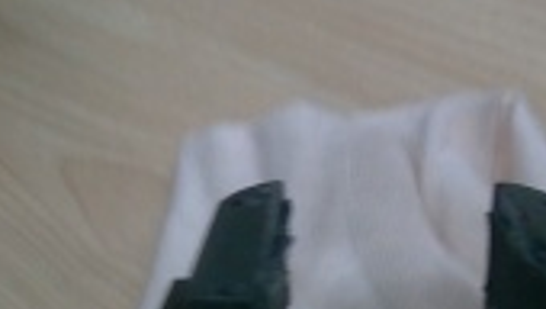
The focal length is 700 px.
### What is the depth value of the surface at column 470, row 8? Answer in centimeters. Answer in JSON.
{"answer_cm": 19.5}

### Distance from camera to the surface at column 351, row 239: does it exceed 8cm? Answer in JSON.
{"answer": true}

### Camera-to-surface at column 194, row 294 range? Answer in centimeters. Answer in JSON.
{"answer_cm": 7.5}

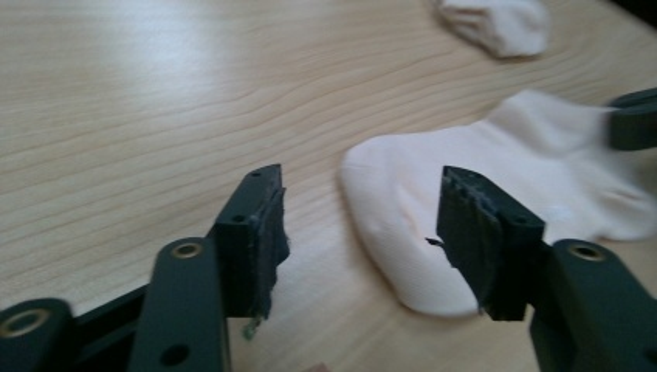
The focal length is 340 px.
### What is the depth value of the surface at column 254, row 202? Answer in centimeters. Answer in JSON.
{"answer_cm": 7.6}

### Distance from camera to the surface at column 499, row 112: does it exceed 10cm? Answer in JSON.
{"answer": true}

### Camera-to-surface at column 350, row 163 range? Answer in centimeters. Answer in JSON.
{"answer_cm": 14.4}

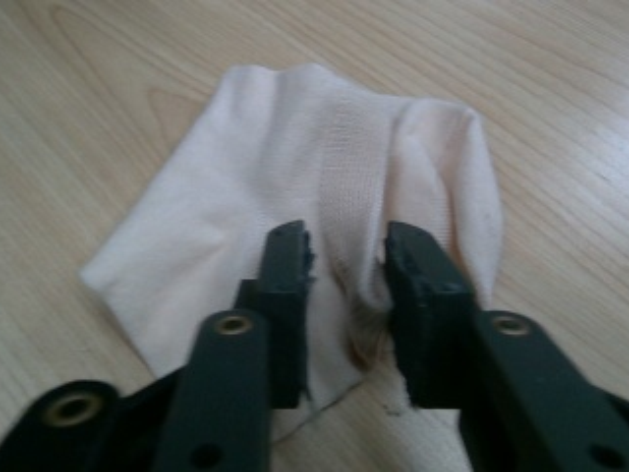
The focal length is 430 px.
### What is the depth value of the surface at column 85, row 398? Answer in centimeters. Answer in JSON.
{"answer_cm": 5.8}

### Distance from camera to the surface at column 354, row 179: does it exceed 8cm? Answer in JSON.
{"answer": true}

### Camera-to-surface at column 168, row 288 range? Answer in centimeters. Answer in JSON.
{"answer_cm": 9.6}

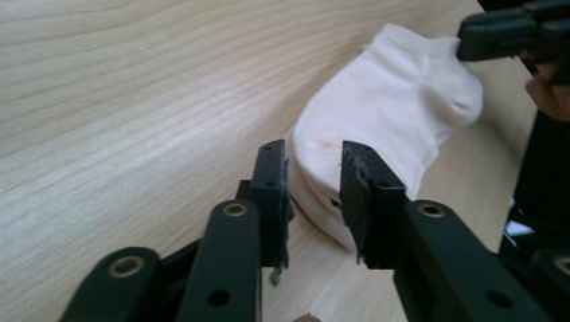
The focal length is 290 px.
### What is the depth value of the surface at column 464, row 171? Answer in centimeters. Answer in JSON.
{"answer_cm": 22.3}

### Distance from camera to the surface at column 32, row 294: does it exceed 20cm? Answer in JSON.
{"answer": false}

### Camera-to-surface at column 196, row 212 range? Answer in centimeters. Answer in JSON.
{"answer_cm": 10.9}

